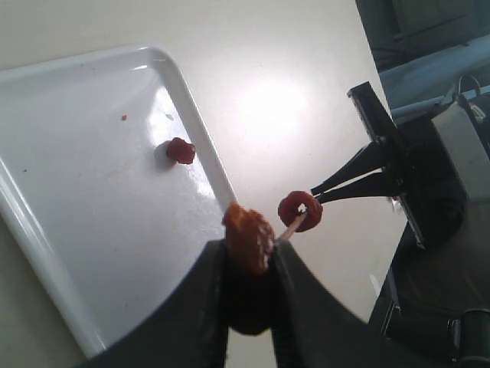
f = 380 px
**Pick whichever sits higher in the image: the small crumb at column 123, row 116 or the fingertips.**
the small crumb at column 123, row 116

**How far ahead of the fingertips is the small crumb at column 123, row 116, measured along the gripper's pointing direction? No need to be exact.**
roughly 8 inches

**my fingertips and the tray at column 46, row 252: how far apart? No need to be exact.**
roughly 7 inches

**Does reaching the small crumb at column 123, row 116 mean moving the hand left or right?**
left

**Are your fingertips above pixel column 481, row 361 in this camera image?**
yes

